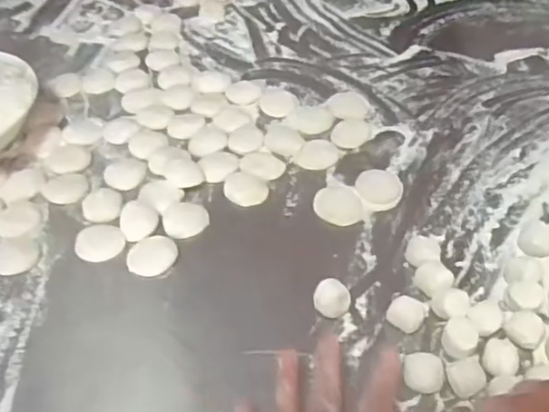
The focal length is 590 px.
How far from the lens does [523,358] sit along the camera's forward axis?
427 mm

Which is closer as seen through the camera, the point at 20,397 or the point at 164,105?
the point at 20,397

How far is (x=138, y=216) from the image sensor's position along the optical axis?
1.755 feet

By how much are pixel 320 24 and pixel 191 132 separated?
24.4 centimetres

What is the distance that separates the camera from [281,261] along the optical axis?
1.652 ft

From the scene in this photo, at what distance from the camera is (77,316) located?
0.480m

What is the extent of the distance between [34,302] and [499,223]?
395 millimetres

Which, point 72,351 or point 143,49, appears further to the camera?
point 143,49

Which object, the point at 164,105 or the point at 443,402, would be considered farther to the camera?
the point at 164,105

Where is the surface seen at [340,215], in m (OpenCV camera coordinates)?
(0.060, 0.008, 0.525)

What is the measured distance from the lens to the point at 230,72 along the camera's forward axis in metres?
0.677

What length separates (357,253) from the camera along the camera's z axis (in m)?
0.498

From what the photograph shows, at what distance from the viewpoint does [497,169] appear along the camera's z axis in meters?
0.549

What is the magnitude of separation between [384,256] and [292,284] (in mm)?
81

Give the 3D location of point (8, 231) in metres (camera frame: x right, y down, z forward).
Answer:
(-0.230, 0.022, 0.539)

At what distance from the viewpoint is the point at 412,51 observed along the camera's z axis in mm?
682

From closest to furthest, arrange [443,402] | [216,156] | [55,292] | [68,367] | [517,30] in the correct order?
[443,402], [68,367], [55,292], [216,156], [517,30]

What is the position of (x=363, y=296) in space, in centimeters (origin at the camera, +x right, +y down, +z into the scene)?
(7.2, 7.2, 47.0)

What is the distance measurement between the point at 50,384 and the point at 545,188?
1.462 ft

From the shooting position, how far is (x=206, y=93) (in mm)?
644

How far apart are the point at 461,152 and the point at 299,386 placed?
297 millimetres

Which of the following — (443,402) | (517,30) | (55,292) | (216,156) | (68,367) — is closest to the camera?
(443,402)

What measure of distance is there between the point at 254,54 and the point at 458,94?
244mm
